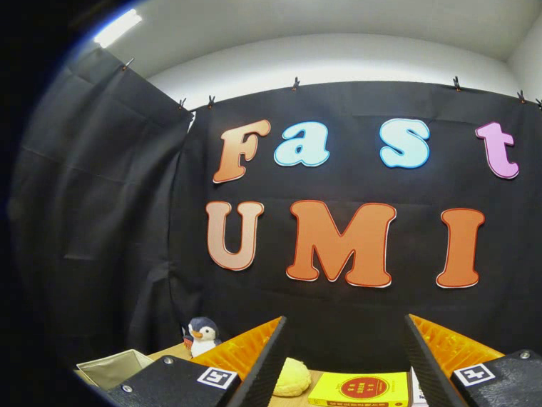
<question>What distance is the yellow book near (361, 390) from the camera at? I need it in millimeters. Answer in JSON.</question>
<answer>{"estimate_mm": 383}</answer>
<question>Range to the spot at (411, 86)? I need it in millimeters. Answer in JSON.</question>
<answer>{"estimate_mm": 836}</answer>
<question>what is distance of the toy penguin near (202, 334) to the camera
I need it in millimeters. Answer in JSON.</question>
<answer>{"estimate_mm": 619}</answer>
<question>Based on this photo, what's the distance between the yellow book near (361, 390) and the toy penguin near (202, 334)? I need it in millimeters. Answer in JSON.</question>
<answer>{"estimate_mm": 503}</answer>
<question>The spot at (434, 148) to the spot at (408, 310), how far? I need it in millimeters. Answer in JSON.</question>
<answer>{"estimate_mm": 693}</answer>
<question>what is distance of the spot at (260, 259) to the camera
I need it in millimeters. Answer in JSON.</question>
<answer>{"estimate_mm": 886}</answer>
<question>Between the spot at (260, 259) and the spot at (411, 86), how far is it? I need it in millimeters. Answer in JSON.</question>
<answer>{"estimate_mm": 1116}</answer>
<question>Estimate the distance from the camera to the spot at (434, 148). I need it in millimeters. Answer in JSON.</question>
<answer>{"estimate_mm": 701}</answer>
